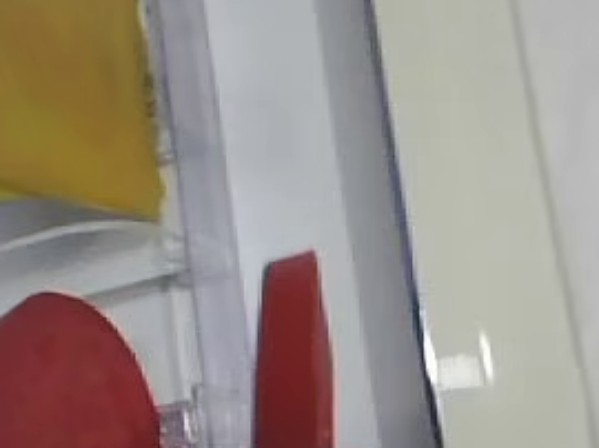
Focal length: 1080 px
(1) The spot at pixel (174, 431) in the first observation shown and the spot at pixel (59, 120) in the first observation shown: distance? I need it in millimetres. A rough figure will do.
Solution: 89
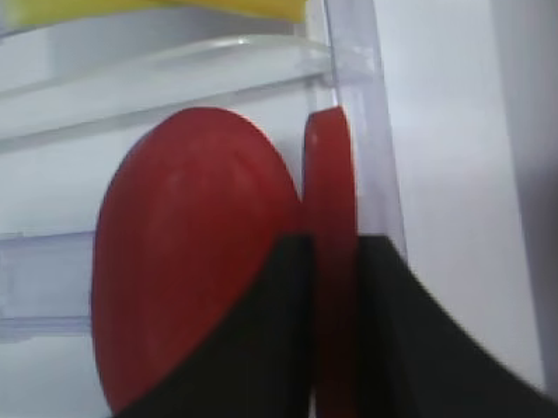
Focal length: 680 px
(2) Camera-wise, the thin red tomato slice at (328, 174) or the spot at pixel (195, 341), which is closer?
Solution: thin red tomato slice at (328, 174)
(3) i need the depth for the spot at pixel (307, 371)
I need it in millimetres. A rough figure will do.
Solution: 107
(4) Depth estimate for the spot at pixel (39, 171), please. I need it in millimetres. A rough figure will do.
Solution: 256
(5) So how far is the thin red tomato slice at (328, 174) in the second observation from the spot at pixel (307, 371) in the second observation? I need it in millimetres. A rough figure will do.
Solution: 32
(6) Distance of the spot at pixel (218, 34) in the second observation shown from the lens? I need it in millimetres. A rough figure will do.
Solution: 213
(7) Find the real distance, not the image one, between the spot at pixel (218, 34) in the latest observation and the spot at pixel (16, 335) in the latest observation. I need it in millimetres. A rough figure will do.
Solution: 137
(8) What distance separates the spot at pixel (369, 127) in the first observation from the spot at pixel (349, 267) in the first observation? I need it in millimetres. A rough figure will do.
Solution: 38
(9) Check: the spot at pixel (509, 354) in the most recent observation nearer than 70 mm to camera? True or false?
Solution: False
